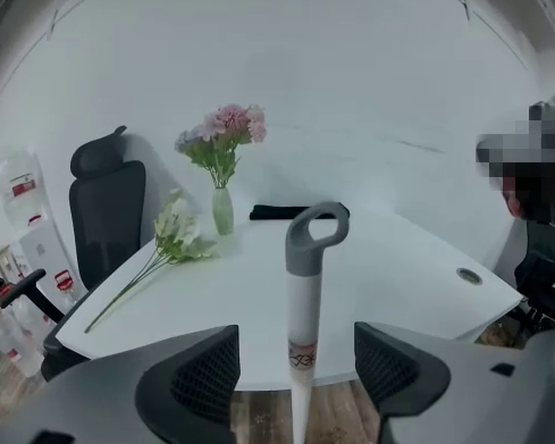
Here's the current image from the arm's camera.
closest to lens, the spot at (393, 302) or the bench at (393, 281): the spot at (393, 302)
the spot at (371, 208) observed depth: 27.5 inches
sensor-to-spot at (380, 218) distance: 23.6 inches
